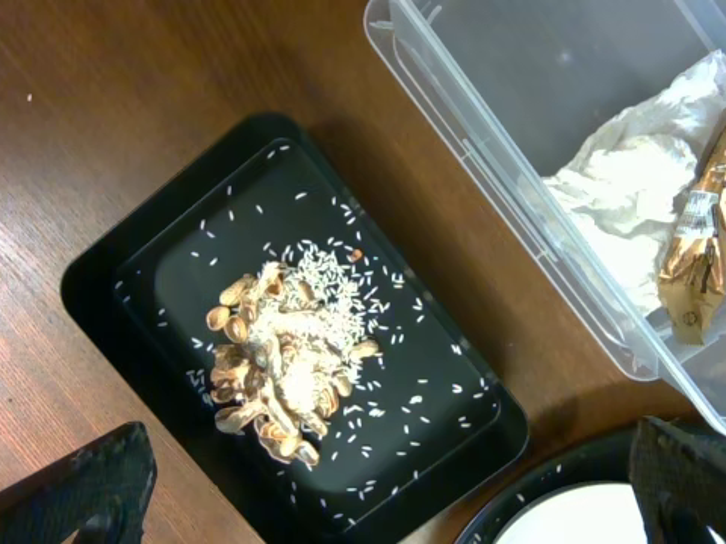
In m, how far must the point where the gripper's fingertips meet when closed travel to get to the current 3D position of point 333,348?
0.249

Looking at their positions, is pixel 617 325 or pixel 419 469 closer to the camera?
pixel 617 325

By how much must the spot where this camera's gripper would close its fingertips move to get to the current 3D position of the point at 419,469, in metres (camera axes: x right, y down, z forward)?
(0.036, 0.108, 0.255)

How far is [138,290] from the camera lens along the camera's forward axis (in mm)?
350

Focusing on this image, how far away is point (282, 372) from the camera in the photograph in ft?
1.117

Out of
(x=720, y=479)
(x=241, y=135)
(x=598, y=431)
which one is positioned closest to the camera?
(x=720, y=479)

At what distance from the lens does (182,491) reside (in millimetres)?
362

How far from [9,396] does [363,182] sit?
29.4 cm

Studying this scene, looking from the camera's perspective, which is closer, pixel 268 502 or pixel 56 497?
pixel 56 497

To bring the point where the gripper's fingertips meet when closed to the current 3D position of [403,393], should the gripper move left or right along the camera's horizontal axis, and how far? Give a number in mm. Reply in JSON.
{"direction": "right", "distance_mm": 23}

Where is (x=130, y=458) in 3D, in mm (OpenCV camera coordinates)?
(-41, 34, 90)

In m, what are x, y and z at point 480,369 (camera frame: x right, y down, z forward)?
(0.082, 0.068, 0.339)

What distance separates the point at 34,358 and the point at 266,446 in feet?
0.575

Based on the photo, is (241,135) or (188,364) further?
(188,364)

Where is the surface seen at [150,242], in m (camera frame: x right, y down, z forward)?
(-0.144, -0.020, 0.345)

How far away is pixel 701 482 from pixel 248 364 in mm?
295

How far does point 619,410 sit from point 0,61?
486mm

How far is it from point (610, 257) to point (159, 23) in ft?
1.096

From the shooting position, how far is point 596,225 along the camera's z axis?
30.8cm

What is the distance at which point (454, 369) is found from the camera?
0.341m

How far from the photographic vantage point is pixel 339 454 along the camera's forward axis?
0.352 meters

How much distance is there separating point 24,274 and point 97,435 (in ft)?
0.408

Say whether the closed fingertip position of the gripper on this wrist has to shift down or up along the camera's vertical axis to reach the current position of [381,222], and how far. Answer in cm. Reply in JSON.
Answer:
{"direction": "up", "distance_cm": 6.8}

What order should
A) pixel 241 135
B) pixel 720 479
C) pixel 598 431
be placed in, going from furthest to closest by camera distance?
pixel 598 431 → pixel 241 135 → pixel 720 479

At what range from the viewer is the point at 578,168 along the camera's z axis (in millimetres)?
306

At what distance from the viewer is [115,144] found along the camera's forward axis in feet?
1.118

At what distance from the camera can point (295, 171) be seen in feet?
1.100
